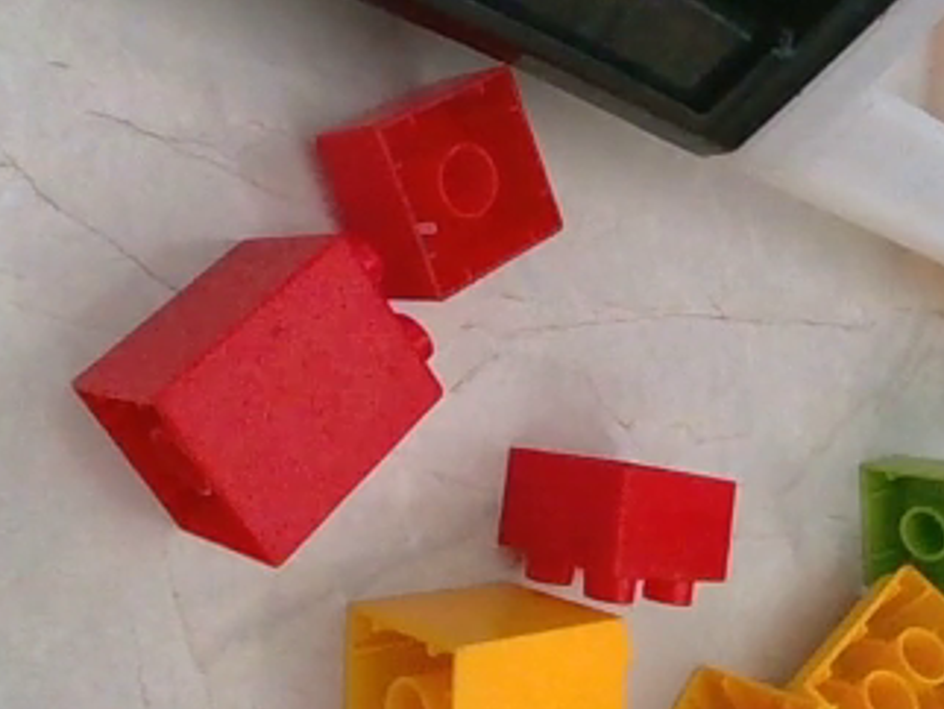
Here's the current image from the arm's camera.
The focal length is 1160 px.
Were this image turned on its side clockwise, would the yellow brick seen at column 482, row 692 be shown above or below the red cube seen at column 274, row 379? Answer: Below
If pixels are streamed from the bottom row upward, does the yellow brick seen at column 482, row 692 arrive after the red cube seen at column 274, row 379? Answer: No
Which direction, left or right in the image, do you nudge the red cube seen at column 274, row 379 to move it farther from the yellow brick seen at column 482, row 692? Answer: Left
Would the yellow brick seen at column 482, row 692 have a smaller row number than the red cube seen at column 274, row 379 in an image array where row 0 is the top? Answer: No
